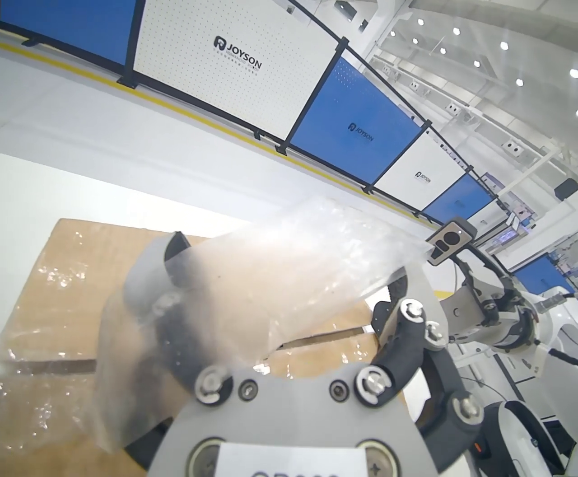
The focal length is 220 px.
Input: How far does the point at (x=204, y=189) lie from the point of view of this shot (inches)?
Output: Approximately 55.8 in.
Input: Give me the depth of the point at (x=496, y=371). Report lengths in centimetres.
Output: The camera is 195.9 cm from the point at (x=496, y=371).
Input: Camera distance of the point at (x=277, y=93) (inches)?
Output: 79.2 in.
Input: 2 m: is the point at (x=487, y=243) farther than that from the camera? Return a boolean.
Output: true
